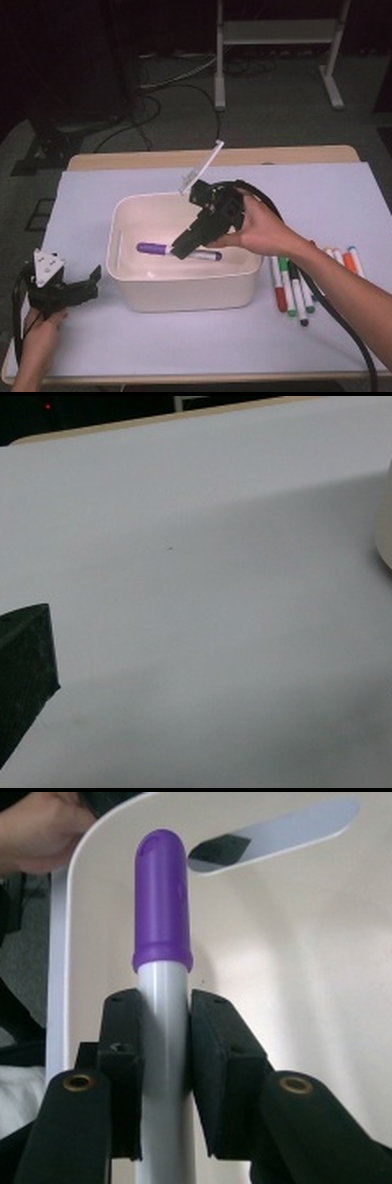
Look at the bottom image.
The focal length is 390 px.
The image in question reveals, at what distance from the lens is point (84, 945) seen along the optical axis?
157 millimetres

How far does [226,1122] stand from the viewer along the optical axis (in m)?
0.08

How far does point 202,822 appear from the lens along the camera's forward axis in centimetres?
18.7

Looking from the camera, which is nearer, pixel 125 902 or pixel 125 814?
pixel 125 814

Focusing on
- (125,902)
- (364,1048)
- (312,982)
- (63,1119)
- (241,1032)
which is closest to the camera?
(63,1119)

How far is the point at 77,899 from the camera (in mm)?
159

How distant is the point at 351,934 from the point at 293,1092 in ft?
0.72

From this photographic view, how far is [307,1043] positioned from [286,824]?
0.18m

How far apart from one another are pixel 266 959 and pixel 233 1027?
0.641 ft

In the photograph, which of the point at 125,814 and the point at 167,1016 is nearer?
the point at 167,1016

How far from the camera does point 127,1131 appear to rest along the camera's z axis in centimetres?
7.5

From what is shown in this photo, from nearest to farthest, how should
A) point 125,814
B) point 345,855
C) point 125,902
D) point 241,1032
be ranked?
point 241,1032
point 125,814
point 125,902
point 345,855

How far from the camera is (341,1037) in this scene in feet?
0.82

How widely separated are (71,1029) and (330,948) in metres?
0.19

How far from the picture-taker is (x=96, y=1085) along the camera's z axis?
0.07 m

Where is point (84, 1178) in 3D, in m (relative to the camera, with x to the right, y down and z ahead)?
(-0.014, 0.024, 0.047)

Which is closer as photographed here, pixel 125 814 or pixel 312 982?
pixel 125 814

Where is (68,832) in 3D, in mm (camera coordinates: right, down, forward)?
(-97, -119, 281)

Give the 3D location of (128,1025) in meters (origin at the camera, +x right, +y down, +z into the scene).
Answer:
(-0.015, 0.008, 0.084)

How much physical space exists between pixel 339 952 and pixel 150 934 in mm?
193

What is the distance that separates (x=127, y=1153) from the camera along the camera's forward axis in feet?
0.25

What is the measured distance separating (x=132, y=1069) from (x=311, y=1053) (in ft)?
0.64

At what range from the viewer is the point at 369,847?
21.9 centimetres
